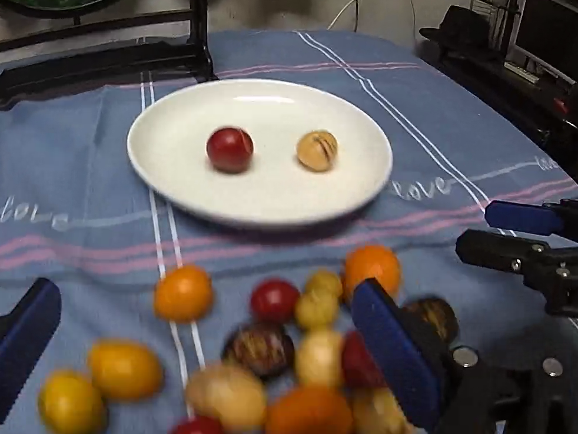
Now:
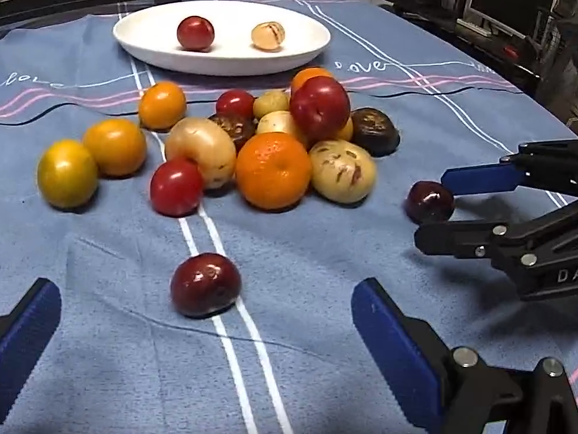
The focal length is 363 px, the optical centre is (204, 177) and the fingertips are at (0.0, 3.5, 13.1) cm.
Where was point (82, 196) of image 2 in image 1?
[89, 432]
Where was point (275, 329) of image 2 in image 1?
out of view
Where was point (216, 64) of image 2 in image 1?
[253, 211]
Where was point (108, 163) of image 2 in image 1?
[116, 393]
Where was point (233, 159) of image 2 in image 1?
[263, 417]
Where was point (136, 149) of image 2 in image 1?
[151, 386]
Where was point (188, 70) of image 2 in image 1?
[217, 220]
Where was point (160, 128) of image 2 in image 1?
[181, 318]
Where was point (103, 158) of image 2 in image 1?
[111, 389]
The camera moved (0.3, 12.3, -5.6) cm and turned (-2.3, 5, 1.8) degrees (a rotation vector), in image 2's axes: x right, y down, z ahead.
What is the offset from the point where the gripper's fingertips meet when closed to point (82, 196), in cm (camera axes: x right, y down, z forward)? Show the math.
Same point in image 1: (89, 432)
Lens distortion: too large to triangulate
Estimated depth ≈ 20.3 cm
Right of the camera ≈ -7.2 cm
Down from the camera ≈ 1.2 cm
Offset = (right, down, depth) - fingertips = (-7.2, 1.2, 20.3) - (0.0, 3.5, 13.1) = (-7.2, -2.3, 7.2) cm
Between the fingers? no
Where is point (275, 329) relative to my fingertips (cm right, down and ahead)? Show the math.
Same point in image 1: out of view, so can't triangulate
Estimated depth ≈ 14.9 cm
Right of the camera ≈ 3.1 cm
Down from the camera ≈ 6.8 cm
Offset = (right, down, depth) - fingertips = (3.1, 6.8, 14.9) - (0.0, 3.5, 13.1) = (3.1, 3.3, 1.8) cm
Between the fingers? no
